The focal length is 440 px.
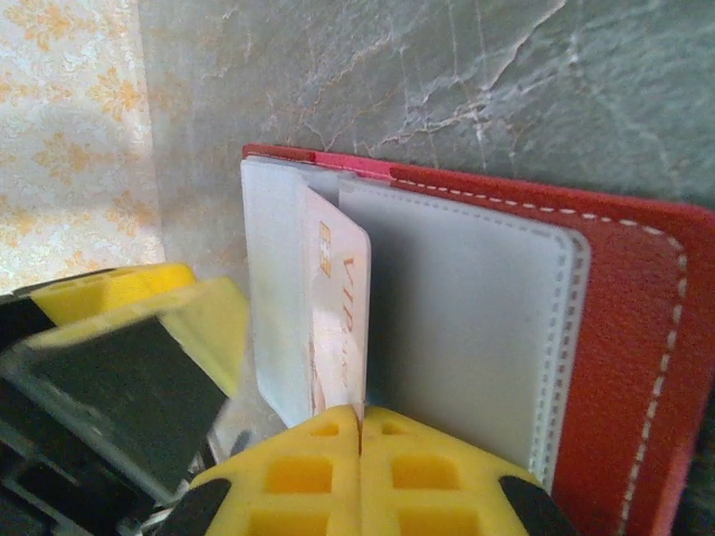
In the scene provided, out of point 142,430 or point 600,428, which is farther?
point 142,430

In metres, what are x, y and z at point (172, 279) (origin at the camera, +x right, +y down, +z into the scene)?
(-0.087, 0.007, 0.201)

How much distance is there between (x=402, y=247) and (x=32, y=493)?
11.4 cm

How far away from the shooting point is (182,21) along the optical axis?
0.895ft

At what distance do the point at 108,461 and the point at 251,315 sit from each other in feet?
0.235

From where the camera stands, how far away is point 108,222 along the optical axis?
545mm

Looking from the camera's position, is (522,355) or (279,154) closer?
(522,355)

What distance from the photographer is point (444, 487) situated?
71mm

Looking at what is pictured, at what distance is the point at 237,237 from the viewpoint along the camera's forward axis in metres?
0.223

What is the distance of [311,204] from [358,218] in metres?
0.018

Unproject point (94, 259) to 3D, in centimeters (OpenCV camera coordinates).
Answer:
(-34.0, -0.6, 55.0)

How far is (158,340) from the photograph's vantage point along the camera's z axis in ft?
0.405

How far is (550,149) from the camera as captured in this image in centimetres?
6.2

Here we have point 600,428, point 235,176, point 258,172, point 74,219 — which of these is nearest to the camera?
point 600,428

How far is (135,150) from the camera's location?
1.757ft

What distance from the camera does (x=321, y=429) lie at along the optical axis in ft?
0.263

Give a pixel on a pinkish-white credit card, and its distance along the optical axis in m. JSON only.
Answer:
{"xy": [341, 302], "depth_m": 0.094}

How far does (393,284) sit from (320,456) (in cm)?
3.6

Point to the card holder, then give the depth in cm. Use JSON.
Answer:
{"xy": [626, 335], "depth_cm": 5.3}
